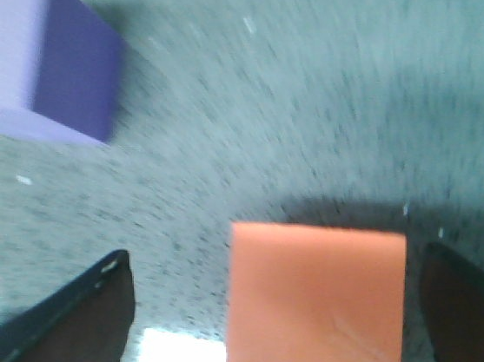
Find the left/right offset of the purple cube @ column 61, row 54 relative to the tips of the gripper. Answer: 9.8 centimeters to the left.
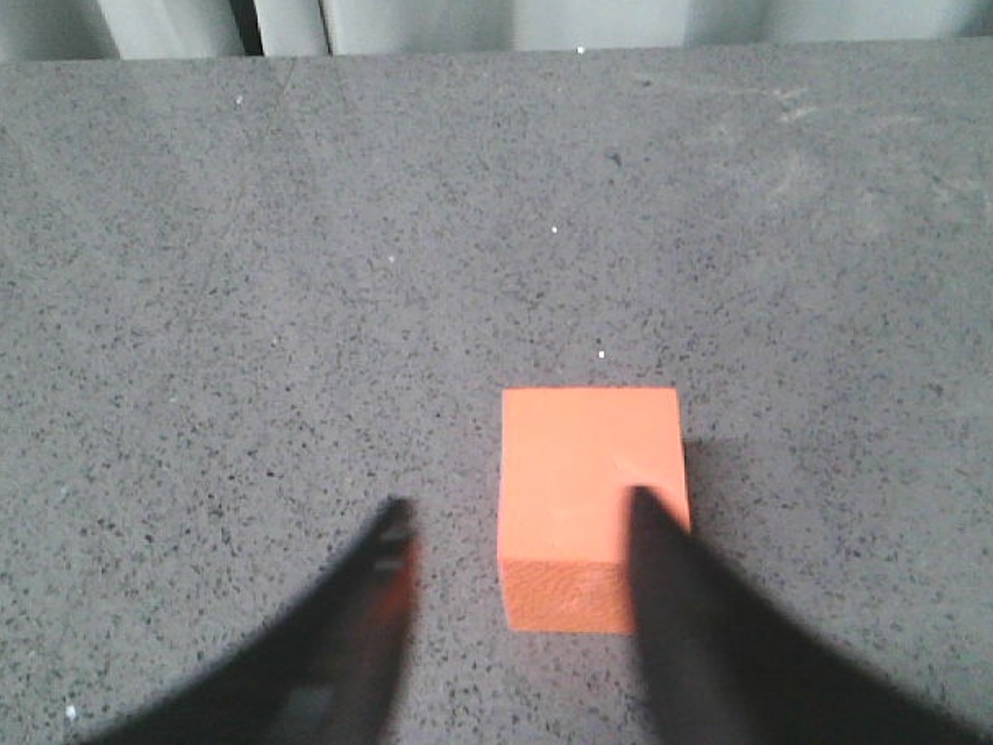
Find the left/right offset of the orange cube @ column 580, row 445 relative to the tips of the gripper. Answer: 1.7 centimeters to the right.
